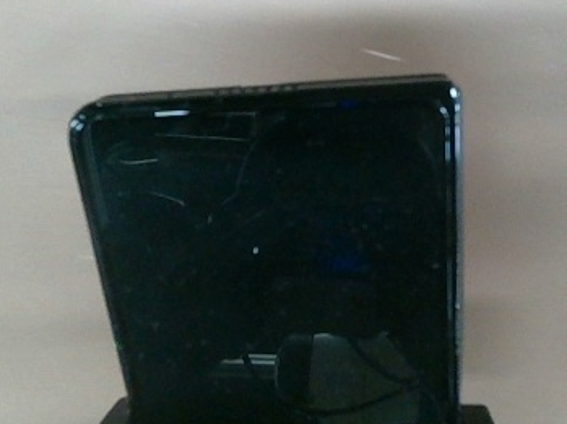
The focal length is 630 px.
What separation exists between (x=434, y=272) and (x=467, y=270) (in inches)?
3.50

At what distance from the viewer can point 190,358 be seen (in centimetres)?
13.1

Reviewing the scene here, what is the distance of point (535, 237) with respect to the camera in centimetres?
19.3

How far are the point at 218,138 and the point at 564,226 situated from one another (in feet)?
0.420

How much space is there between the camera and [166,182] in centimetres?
11.8

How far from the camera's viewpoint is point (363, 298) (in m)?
0.121

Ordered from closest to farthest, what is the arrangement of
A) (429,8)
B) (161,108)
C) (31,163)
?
(161,108)
(429,8)
(31,163)

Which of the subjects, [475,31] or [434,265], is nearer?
[434,265]

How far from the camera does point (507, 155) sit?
18.6cm

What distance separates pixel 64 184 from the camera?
210mm

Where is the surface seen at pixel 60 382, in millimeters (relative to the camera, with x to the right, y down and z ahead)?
(-80, 61, 237)

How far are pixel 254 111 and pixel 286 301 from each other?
0.123 feet

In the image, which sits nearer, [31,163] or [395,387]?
[395,387]

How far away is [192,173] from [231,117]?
0.013 meters

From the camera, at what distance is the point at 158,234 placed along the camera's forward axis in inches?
4.79

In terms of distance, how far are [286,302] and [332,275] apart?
11mm

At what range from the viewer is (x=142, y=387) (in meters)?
0.136

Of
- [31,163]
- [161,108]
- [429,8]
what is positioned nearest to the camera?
[161,108]

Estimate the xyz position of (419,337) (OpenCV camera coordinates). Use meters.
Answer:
(0.027, 0.025, 0.123)

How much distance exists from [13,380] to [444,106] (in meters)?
0.199

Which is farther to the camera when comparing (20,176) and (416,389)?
(20,176)

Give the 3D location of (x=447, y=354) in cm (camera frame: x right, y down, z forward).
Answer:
(3.3, 2.9, 12.4)

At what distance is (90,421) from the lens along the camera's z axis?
241mm
